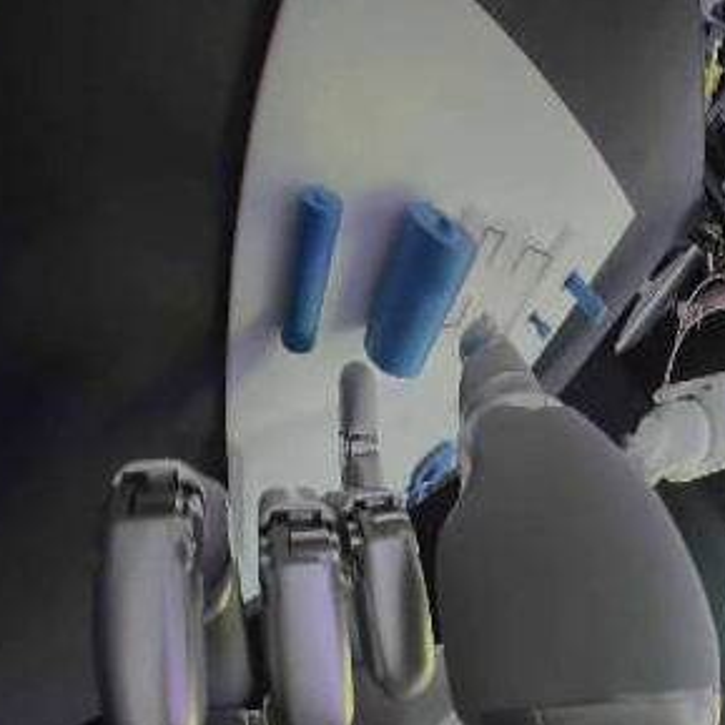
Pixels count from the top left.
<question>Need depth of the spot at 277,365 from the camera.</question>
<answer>about 0.157 m</answer>
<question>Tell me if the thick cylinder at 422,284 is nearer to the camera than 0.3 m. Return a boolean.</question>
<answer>true</answer>
